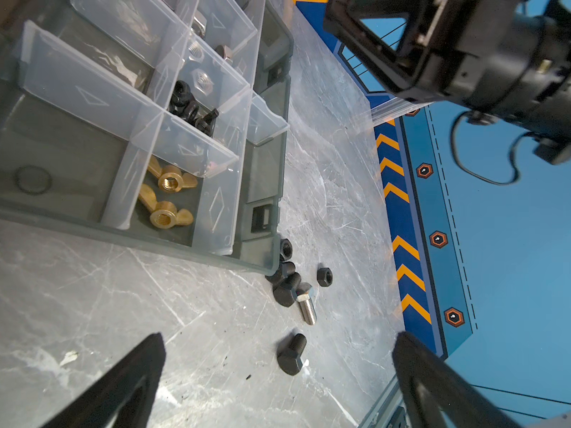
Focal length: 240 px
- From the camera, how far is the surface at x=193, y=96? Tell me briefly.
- That's 22.2 cm.
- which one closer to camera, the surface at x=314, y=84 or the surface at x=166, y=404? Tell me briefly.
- The surface at x=166, y=404 is in front.
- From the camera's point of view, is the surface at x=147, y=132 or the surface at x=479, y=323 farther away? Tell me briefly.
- The surface at x=479, y=323 is deeper.
